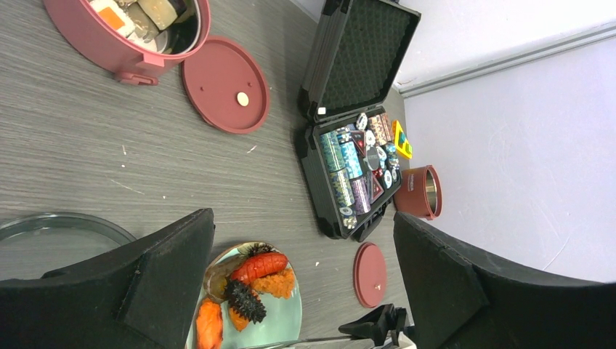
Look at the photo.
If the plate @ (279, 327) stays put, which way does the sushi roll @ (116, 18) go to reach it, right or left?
Right
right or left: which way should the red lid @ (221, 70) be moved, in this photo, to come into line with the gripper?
Right
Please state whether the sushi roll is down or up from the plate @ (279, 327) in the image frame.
Up
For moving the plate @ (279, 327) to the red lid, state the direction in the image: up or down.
Up
